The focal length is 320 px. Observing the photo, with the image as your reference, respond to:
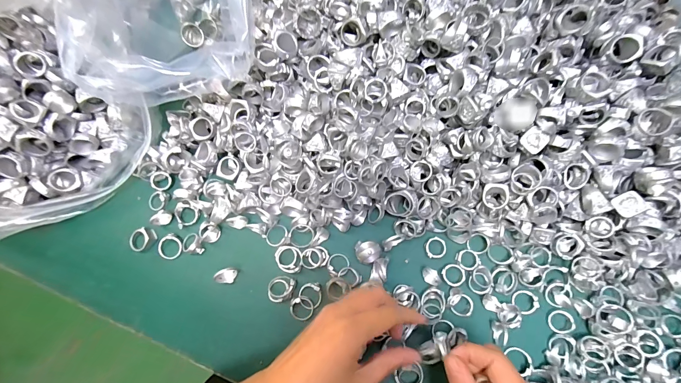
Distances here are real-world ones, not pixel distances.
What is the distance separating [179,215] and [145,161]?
0.071 meters

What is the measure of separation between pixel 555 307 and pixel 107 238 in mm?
456

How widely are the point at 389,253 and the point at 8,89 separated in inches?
15.65

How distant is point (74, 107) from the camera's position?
341 mm

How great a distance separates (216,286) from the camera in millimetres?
333

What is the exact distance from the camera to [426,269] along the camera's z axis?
1.068ft

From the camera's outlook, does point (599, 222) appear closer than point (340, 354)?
No

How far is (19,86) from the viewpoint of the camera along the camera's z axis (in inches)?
12.31

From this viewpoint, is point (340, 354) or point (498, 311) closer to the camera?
point (340, 354)

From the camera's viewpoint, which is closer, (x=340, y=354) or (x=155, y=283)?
(x=340, y=354)

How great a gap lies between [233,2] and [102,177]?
0.236 metres

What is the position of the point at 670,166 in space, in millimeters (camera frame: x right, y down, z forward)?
(308, -23, 303)

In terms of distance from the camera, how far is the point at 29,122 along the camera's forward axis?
309mm

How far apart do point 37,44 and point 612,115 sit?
577 millimetres

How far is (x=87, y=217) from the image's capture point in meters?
0.341

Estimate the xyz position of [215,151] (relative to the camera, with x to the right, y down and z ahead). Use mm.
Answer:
(-133, -42, 344)

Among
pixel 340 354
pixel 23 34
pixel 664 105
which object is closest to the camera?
pixel 340 354

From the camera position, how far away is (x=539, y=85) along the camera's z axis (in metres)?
0.311

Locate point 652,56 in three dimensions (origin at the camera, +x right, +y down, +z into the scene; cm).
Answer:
(30.4, -13.2, 31.6)

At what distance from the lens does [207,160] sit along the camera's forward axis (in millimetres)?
344

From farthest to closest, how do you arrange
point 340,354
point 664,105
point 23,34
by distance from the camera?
point 23,34, point 664,105, point 340,354

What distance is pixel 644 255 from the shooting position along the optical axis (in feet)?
0.983

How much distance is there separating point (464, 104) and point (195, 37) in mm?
325
